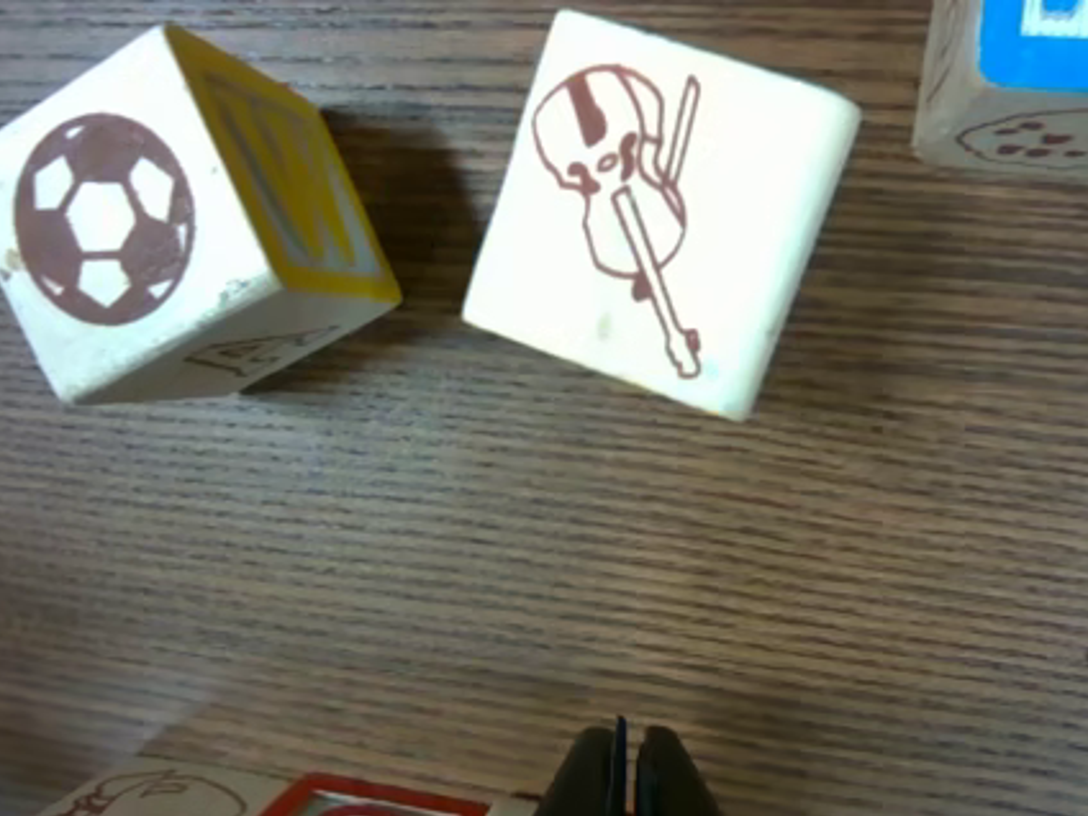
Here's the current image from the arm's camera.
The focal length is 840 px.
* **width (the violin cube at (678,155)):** 2.9 centimetres
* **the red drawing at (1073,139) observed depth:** 8.1 centimetres
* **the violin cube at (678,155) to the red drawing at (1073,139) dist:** 4.0 centimetres
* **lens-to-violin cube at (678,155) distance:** 7.4 centimetres
